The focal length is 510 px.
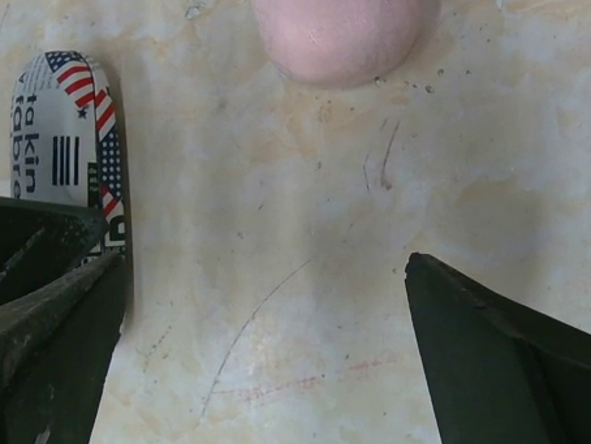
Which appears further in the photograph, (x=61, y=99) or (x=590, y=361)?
(x=61, y=99)

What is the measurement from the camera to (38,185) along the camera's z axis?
9.45 inches

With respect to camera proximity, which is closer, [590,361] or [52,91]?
[590,361]

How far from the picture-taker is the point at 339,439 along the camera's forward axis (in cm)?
22.3

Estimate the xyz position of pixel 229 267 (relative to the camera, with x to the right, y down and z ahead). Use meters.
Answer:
(-0.031, 0.021, 0.241)

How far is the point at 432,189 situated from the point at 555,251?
0.157 feet

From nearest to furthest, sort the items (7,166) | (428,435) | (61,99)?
(428,435), (61,99), (7,166)

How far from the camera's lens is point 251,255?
236 mm

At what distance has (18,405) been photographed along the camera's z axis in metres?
0.087

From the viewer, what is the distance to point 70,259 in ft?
0.734

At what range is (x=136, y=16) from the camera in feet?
0.842

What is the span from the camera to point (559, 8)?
176mm

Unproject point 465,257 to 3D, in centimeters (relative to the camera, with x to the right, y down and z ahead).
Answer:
(6.4, 1.3, 19.5)

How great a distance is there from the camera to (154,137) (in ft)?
0.841

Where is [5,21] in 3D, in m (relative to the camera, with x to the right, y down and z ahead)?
(-0.179, -0.124, 0.301)

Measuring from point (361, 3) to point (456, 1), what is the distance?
1.69 inches

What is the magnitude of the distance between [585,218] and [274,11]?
0.132 meters

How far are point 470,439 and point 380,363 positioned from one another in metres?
0.107

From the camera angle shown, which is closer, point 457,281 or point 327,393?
point 457,281

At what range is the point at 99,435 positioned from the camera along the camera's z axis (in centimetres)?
28.6

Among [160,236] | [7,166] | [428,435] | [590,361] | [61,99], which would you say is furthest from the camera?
[7,166]

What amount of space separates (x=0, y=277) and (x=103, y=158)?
77 mm

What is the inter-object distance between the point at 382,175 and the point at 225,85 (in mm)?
86
